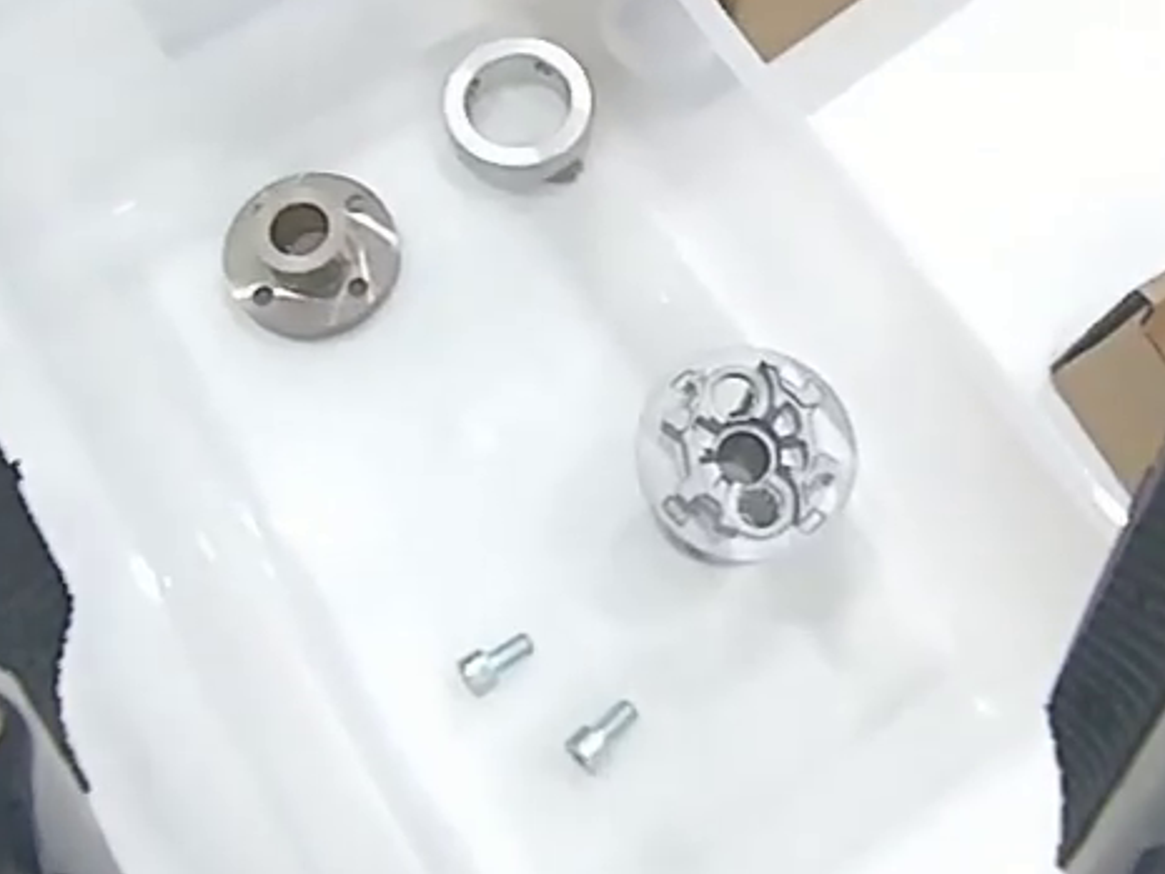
line length the flanged hub at (309, 256) to the slotted disc at (742, 457) = 0.14m
the flanged hub at (309, 256) width, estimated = 0.05m
the slotted disc at (742, 457) span across = 0.06m
